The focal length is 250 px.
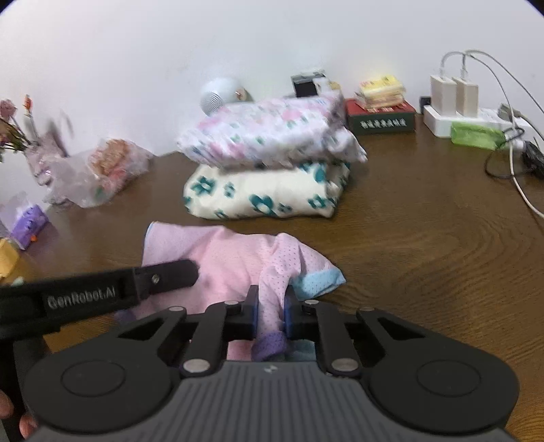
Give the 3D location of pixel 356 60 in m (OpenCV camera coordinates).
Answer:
(0.145, -0.296, 0.347)

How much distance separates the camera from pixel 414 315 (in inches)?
5.73

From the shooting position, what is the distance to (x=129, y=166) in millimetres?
471

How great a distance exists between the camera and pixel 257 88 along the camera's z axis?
423 mm

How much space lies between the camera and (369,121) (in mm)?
332

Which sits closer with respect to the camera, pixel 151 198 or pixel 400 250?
pixel 400 250

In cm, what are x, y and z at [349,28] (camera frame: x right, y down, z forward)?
(12.8, -34.1, 30.9)

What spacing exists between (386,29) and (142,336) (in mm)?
493

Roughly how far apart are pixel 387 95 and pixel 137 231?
0.430 meters

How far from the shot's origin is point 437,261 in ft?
0.551

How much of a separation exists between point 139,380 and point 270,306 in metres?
0.078

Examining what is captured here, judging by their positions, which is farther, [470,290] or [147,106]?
[147,106]

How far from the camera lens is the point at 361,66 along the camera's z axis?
353 mm

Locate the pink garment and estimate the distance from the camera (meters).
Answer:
[234,261], 0.169 meters

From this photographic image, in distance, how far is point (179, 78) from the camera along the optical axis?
1.403ft

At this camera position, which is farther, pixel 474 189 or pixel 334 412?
pixel 474 189

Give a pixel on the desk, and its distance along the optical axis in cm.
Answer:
[425,244], 18.3 cm

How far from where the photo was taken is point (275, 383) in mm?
49

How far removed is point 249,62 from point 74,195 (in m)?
0.490
